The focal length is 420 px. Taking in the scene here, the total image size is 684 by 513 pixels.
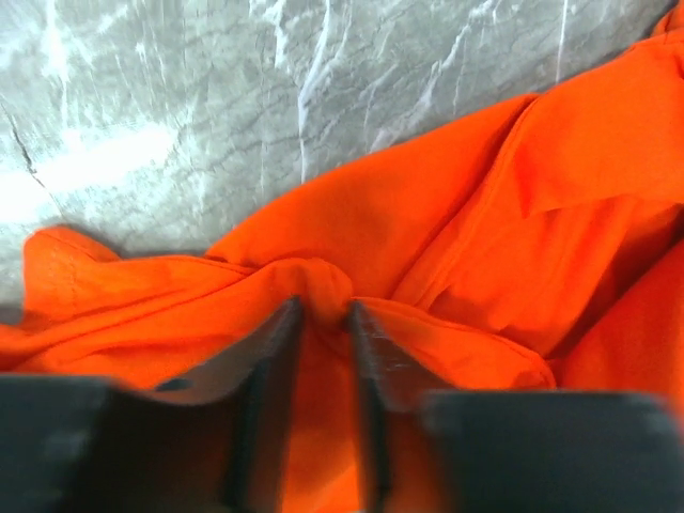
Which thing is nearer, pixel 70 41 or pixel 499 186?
pixel 70 41

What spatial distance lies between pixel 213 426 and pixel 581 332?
0.20 meters

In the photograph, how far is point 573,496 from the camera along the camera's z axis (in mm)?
29

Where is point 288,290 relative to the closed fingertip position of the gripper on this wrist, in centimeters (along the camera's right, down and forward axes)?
(-1.3, -0.6, 0.3)

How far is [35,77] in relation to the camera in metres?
0.13

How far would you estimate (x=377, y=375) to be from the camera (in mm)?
82

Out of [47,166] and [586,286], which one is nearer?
[47,166]

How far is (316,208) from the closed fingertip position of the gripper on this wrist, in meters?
0.04

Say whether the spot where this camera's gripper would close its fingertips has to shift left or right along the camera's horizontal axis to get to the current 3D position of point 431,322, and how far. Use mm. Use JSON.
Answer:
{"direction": "right", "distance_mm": 40}

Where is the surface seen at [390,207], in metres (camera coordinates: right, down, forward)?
(0.019, -0.019, 0.158)

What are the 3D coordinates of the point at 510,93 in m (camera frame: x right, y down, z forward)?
(0.069, -0.067, 0.169)

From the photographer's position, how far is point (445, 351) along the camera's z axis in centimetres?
16.0

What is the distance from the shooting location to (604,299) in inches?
7.70

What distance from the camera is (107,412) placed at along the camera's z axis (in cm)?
3.5

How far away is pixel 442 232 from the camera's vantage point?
164mm

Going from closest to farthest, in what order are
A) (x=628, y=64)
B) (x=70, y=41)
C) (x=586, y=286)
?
(x=70, y=41) < (x=628, y=64) < (x=586, y=286)

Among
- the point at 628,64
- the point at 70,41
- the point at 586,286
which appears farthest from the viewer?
the point at 586,286

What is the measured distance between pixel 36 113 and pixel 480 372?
18.1 cm

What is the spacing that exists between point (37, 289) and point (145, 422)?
124mm

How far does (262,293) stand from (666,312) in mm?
163

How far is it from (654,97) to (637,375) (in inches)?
4.25

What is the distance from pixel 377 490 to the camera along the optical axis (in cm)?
6.6

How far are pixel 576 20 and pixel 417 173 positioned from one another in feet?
0.31

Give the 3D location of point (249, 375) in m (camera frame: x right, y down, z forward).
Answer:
(-0.018, 0.022, 0.081)

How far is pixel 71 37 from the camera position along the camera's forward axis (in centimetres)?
12.9

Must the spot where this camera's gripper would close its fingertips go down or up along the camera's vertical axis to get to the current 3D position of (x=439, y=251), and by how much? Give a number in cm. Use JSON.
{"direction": "up", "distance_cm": 2.1}
